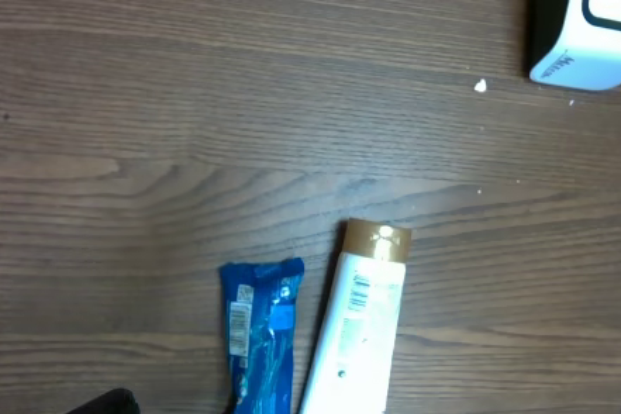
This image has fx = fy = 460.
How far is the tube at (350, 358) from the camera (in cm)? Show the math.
Real span ~ 5.4 cm
Edge pixels: (316, 354), (390, 364)
Span in the image = sqrt((390 - 316)**2 + (364 - 354)**2) = 75 px
Distance from the camera = focal length * real span / span in the image = 460 * 5.4 / 75 = 33.1 cm
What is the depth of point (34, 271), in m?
0.31
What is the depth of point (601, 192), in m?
0.42
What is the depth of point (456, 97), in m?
0.38
